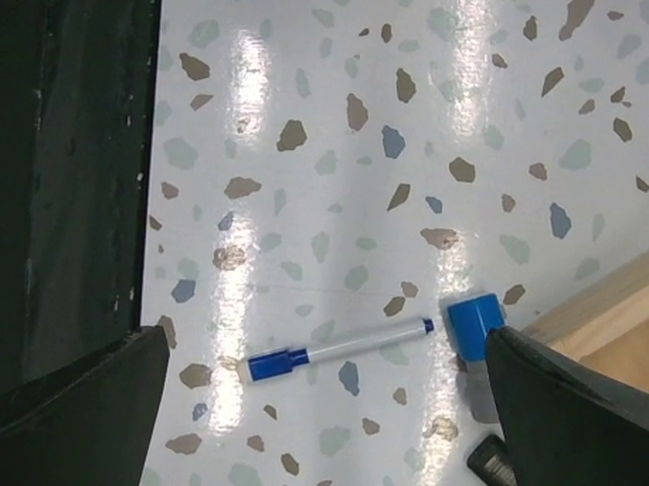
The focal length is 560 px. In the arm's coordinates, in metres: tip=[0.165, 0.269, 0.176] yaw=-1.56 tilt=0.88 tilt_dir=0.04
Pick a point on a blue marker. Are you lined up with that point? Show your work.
Blue marker: at (278, 363)
Going straight down, the gripper lands at: (338, 306)
Error right in the image ~ -0.033 m
Error up in the image ~ -0.031 m
Image right, in the arm's axes = (cos(yaw), sin(yaw)) = (cos(-1.56), sin(-1.56)) = (0.011, -1.000)
Image up, in the arm's axes = (-sin(yaw), cos(yaw)) = (1.000, 0.011)
Move = error right * image right + error up * image up = -0.033 * (0.011, -1.000) + (-0.031) * (1.000, 0.011) = (-0.031, 0.033) m
Target = tip + move = (0.165, 0.269) + (-0.031, 0.033) = (0.134, 0.302) m
Distance to move = sqrt((-0.031)**2 + 0.033**2) = 0.045 m
Lined up (within 0.02 m)? 0.045 >= 0.02, so no
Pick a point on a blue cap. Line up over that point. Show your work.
Blue cap: at (473, 318)
Going straight down, the gripper lands at: (338, 306)
Error right in the image ~ 0.071 m
Error up in the image ~ -0.005 m
Image right, in the arm's axes = (cos(yaw), sin(yaw)) = (cos(-1.56), sin(-1.56)) = (0.011, -1.000)
Image up, in the arm's axes = (-sin(yaw), cos(yaw)) = (1.000, 0.011)
Move = error right * image right + error up * image up = 0.071 * (0.011, -1.000) + (-0.005) * (1.000, 0.011) = (-0.004, -0.071) m
Target = tip + move = (0.165, 0.269) + (-0.004, -0.071) = (0.161, 0.198) m
Distance to move = sqrt((-0.004)**2 + (-0.071)**2) = 0.071 m
Already lined up (within 0.02 m)? 0.071 >= 0.02, so no
